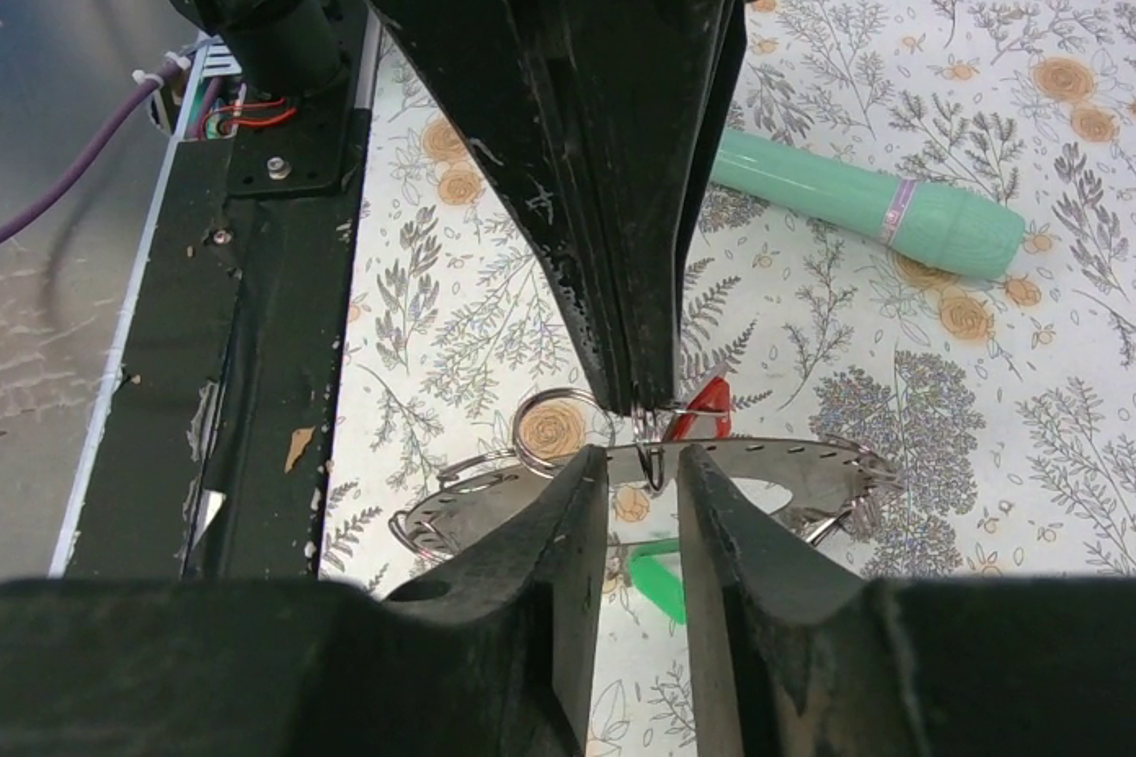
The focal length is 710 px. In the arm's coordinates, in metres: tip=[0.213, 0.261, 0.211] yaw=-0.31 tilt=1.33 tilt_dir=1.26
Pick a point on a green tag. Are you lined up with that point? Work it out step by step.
Green tag: pixel (658, 579)
Spot straight below the gripper: (654, 599)
Offset right in the picture ≈ 0.002 m
Offset up in the picture ≈ 0.008 m
Picture right, in the arm's axes = (cos(yaw), sin(yaw)) = (cos(-0.31), sin(-0.31)) = (0.952, -0.305)
Picture up, in the arm's axes = (-sin(yaw), cos(yaw)) = (0.305, 0.952)
Move = offset right × picture right + offset up × picture up = 0.002 × (0.952, -0.305) + 0.008 × (0.305, 0.952) = (0.004, 0.007) m
Target = tip + move = (0.213, 0.261) + (0.004, 0.007) = (0.217, 0.268) m
Length of the move = √(0.004² + 0.007²) = 0.008 m
Lined up (within 0.02 m)? 0.008 < 0.02, so yes
